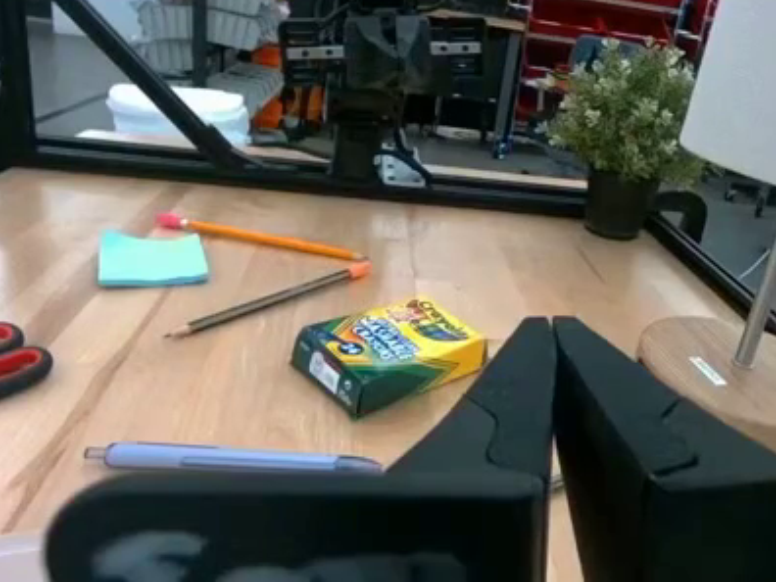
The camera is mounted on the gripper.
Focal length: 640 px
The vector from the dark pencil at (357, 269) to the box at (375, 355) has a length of 0.166 metres.
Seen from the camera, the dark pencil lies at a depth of 0.544 metres.
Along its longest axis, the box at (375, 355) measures 0.112 metres.
